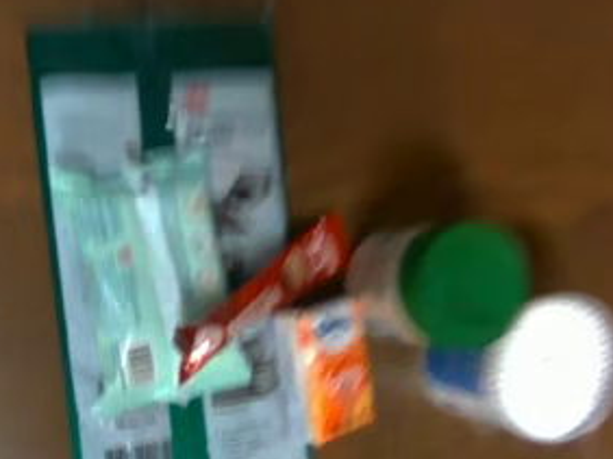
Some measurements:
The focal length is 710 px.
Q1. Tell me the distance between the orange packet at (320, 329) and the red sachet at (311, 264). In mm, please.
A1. 44 millimetres

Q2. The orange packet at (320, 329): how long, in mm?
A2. 75 millimetres

